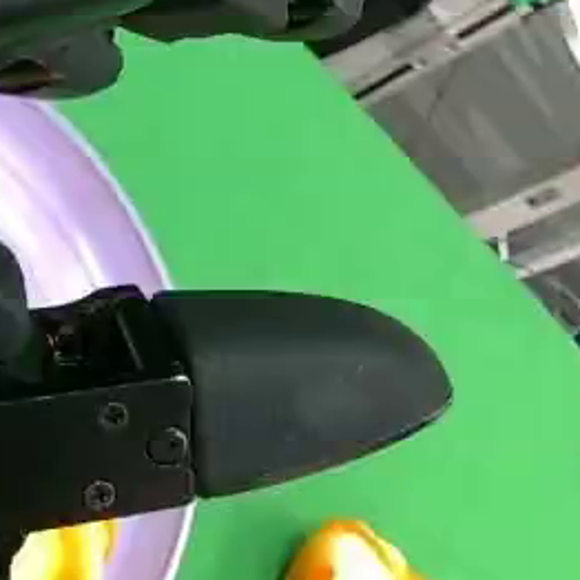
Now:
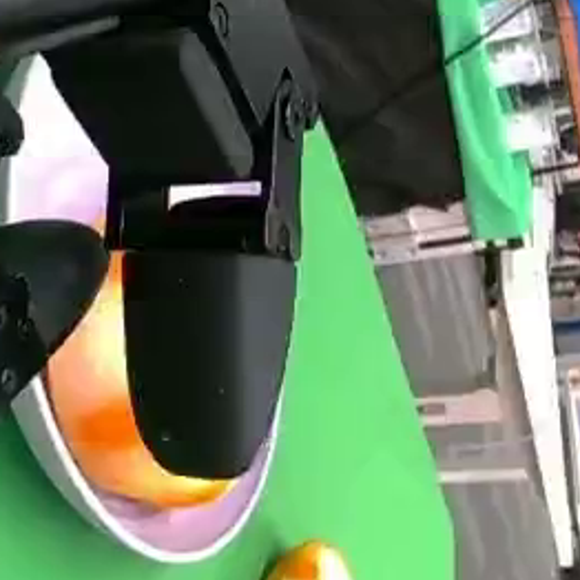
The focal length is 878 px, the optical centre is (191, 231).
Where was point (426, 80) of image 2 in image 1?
out of view
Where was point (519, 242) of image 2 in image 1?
out of view
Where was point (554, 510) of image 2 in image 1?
out of view
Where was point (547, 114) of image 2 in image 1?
out of view
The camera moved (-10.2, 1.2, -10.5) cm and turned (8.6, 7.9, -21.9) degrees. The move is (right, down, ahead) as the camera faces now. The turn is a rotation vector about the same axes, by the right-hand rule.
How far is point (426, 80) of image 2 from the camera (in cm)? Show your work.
In image 1: out of view, so can't triangulate
Estimated depth ≈ 103.8 cm
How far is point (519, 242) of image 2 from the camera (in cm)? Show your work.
In image 1: out of view, so can't triangulate
Estimated depth ≈ 113.5 cm
